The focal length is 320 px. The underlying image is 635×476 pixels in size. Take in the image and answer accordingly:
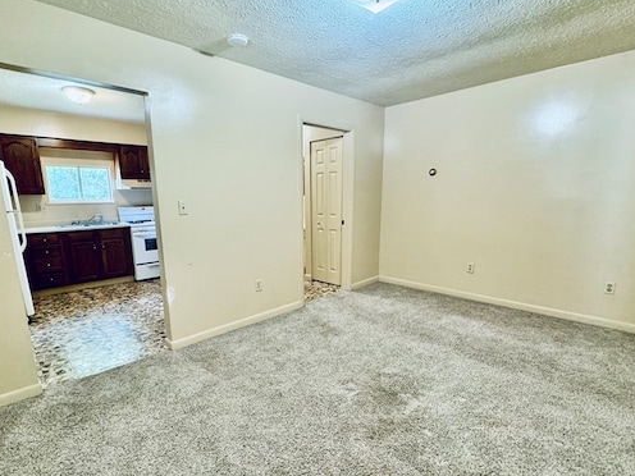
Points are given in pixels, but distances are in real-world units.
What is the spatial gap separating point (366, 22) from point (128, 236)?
4310 mm

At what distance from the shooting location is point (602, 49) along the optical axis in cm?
301

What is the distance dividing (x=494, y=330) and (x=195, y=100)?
3429mm

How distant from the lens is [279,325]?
3.26 meters

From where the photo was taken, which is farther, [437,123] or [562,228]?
[437,123]

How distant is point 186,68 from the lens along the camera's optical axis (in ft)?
8.73

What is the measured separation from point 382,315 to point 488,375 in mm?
1314

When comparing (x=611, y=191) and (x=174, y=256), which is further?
(x=611, y=191)

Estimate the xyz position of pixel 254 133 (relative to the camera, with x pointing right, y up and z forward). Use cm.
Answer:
(-62, 99, 316)

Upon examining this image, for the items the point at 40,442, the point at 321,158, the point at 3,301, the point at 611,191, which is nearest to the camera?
the point at 40,442

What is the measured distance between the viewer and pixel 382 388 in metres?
2.19

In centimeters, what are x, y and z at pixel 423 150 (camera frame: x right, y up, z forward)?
(134, 111, 440)

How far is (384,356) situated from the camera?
8.68 ft

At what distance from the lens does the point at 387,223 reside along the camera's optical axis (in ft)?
15.9

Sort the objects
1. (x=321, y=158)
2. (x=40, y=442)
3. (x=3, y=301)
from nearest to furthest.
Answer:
(x=40, y=442) < (x=3, y=301) < (x=321, y=158)

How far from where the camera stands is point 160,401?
6.49 feet

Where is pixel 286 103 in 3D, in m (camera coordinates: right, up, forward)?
(-0.34, 1.37, 3.42)

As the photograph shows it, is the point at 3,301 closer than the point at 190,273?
Yes

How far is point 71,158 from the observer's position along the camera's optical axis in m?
4.75

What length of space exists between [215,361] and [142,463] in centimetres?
104

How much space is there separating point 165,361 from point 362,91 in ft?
11.5

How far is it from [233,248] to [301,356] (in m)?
1.21

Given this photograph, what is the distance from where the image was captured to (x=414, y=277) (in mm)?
4649
